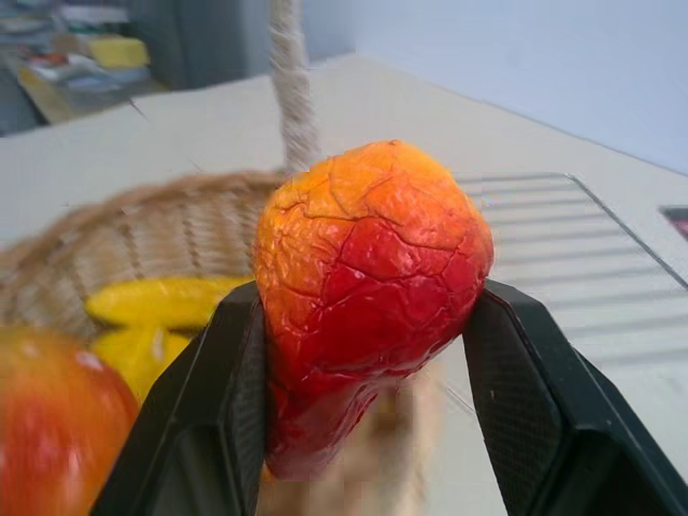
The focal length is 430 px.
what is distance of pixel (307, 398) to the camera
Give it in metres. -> 0.078 m.
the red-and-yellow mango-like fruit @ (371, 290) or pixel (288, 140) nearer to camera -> The red-and-yellow mango-like fruit @ (371, 290).
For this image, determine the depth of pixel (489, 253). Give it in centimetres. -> 8.4 cm.
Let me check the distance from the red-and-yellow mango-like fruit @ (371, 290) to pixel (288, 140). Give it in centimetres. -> 14.0 cm.
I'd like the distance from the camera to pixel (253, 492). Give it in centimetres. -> 7.1 cm.
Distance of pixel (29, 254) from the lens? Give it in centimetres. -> 18.3 cm.
